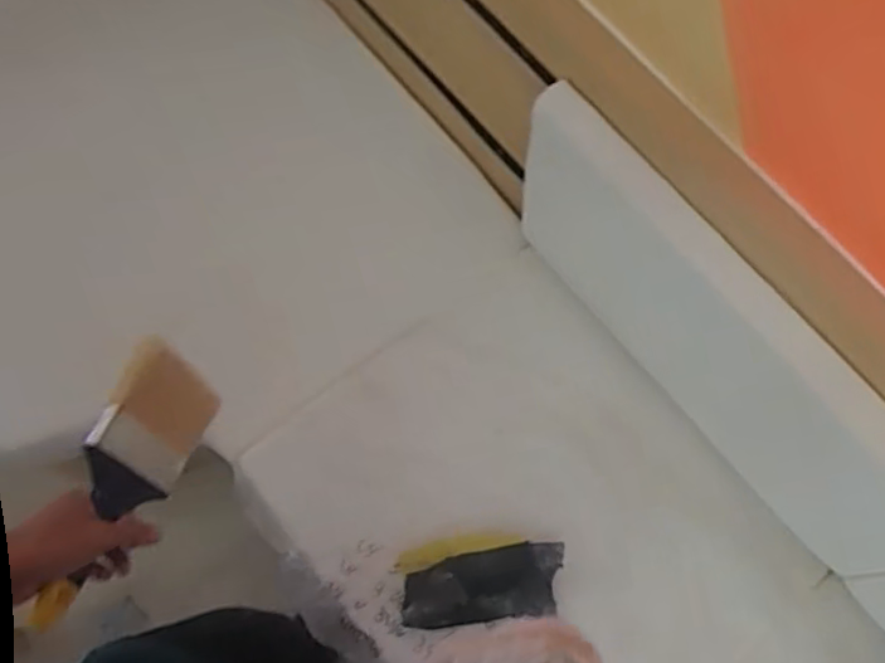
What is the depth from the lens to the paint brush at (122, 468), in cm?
66.8
